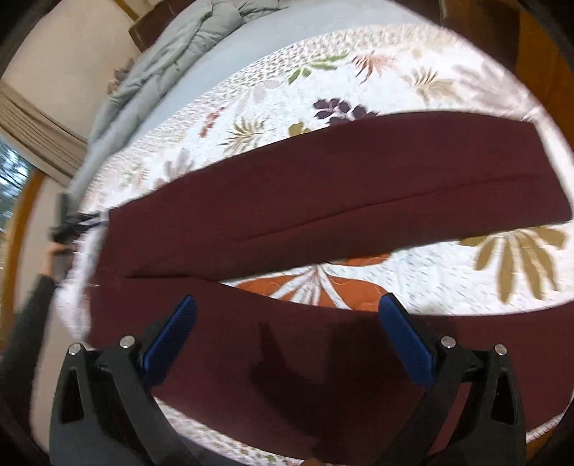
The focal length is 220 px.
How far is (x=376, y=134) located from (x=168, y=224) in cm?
30.2

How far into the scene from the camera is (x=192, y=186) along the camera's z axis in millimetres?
301

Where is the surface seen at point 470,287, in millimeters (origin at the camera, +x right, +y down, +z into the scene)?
(140, 39, 123)

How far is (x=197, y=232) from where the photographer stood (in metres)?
0.258

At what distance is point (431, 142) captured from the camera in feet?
0.541

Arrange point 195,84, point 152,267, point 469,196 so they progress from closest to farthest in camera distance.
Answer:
point 469,196 < point 152,267 < point 195,84

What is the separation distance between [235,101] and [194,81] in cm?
47.3

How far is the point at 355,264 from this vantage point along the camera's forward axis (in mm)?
177

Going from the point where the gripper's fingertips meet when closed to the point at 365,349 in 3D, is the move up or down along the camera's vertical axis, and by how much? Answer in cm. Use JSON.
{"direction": "down", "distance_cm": 4.7}

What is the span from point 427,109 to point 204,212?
0.304 m

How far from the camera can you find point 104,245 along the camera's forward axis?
0.425 metres

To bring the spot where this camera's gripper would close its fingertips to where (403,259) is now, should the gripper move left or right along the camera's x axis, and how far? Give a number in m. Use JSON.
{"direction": "right", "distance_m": 0.091}

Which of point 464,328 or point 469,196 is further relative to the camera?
point 469,196

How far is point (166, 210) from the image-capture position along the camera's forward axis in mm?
314

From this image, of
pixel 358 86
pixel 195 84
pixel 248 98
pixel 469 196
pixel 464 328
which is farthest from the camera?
pixel 195 84

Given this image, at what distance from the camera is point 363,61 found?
0.846ft

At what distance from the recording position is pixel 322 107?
0.834ft

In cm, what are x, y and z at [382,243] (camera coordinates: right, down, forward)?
(7.5, 0.6, 16.6)

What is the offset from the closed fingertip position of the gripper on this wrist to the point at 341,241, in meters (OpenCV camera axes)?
(0.043, -0.032, 0.050)

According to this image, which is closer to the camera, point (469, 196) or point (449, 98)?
point (469, 196)

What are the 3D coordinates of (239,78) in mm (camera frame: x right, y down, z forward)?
(-121, -390, 433)

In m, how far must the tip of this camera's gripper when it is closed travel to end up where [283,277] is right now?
0.075

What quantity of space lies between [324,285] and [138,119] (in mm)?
1043

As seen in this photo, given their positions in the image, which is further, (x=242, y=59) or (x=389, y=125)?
(x=242, y=59)

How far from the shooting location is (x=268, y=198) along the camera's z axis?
225mm

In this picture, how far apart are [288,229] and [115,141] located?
992mm

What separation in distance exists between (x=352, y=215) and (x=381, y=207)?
25 mm
